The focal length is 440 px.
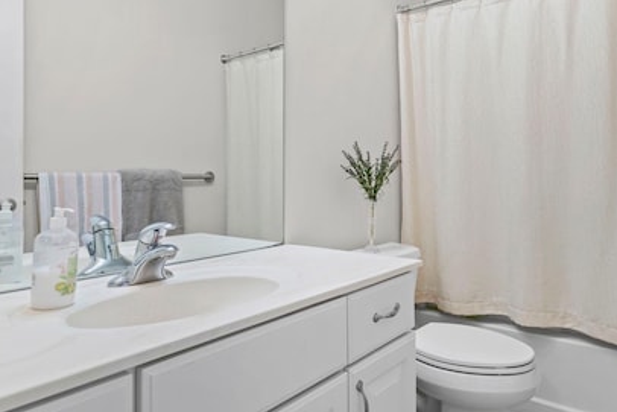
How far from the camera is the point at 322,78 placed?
65.3 inches

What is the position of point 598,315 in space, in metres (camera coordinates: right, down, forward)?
(1.11, 0.42, 1.54)

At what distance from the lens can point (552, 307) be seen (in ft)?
5.46

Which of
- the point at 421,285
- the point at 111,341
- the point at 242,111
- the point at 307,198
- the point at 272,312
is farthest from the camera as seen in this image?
the point at 421,285

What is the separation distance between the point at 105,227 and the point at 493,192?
145 cm

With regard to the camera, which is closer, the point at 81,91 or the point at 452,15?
the point at 81,91

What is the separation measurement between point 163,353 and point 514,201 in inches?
59.8

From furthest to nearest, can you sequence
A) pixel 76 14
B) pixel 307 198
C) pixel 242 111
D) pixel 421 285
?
pixel 421 285 > pixel 307 198 > pixel 242 111 > pixel 76 14

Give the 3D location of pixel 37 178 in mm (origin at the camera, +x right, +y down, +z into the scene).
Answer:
(-560, -63, 1022)

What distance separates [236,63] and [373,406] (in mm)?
1028

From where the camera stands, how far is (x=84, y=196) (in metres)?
1.10

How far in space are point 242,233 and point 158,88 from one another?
485 mm

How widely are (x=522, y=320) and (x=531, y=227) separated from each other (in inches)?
15.2

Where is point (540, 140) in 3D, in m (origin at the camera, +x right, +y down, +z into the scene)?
(0.96, -0.27, 1.66)

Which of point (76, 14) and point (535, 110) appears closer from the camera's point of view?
point (76, 14)

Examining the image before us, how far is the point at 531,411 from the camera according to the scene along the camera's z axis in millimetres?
1761

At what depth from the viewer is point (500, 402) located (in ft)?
4.32

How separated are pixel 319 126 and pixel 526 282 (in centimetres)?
105

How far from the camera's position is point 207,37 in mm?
1280

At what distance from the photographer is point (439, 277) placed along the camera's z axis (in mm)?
1979

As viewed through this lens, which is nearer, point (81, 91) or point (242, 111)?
point (81, 91)

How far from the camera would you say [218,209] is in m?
1.35

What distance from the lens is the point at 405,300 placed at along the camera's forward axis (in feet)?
3.86
